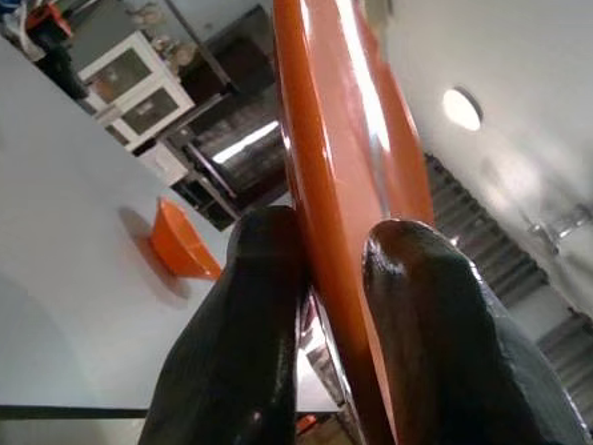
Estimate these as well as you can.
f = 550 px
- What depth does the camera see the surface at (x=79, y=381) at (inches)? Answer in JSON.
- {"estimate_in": 16.2}
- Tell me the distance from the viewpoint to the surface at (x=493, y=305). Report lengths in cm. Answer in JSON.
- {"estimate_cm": 7.0}
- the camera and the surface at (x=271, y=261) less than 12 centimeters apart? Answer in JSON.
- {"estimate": true}
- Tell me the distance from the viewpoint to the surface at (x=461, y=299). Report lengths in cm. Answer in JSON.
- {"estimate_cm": 6.9}
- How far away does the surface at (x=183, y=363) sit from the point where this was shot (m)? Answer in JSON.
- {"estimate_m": 0.067}
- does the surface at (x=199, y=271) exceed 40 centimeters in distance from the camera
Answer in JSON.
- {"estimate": true}
